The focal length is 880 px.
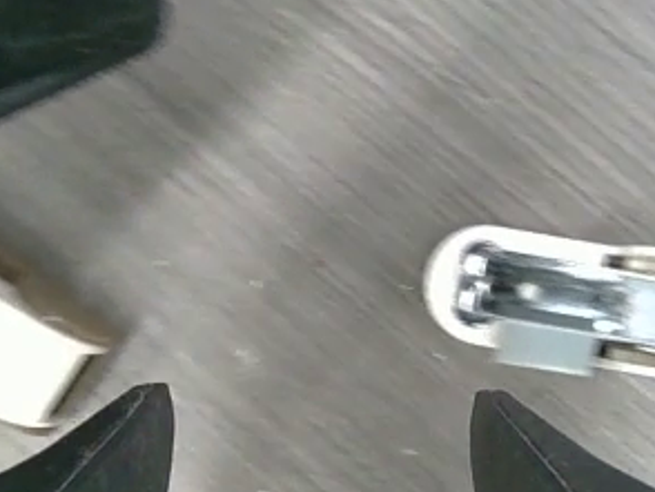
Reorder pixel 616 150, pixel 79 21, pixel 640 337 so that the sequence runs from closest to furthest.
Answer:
pixel 79 21
pixel 640 337
pixel 616 150

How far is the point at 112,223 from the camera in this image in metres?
0.214

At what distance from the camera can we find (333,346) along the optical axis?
20.8cm

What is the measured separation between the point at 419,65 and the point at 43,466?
0.459 ft

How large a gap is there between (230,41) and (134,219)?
49 mm

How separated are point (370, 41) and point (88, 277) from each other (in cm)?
8.9

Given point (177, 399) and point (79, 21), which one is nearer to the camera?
point (79, 21)

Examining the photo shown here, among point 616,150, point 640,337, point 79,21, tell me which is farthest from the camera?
point 616,150

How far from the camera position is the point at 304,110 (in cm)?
21.3

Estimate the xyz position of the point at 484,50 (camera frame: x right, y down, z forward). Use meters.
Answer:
(0.037, -0.046, 0.211)

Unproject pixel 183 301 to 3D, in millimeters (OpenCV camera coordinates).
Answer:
(-35, 14, 211)

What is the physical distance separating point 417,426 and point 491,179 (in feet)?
0.200

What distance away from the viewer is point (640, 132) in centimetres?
20.7

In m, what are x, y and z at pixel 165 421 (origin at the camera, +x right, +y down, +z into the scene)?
(-0.028, 0.030, 0.149)

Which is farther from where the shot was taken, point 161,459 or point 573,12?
point 573,12

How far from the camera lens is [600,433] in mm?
202

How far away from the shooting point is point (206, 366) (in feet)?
0.687

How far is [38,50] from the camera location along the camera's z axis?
11.2 centimetres

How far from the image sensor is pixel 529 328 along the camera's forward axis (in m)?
0.189

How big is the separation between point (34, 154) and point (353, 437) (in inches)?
4.09

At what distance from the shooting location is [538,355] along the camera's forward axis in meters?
0.189

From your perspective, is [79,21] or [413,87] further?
[413,87]

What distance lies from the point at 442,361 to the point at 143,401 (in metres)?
0.091
